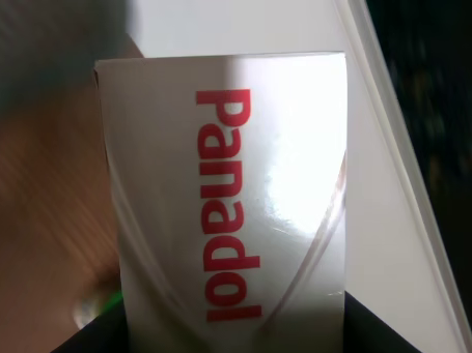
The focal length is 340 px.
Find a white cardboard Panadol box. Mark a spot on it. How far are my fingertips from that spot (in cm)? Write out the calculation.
Where the fingertips would meet: pixel (230, 305), depth: about 9.5 cm
White cardboard Panadol box: pixel (225, 124), depth: about 6.6 cm
Ahead = object depth - fingertip depth = 6.6 - 9.5 = -2.9 cm
Right of the fingertips: about -0.1 cm
Down from the fingertips: about -4.6 cm
Distance = sqrt(ahead^2 + right^2 + down^2) = sqrt((-2.9)^2 + (-0.1)^2 + (-4.6)^2) = 5.4 cm
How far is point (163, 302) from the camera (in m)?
0.071
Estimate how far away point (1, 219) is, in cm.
42.2
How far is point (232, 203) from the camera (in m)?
0.068
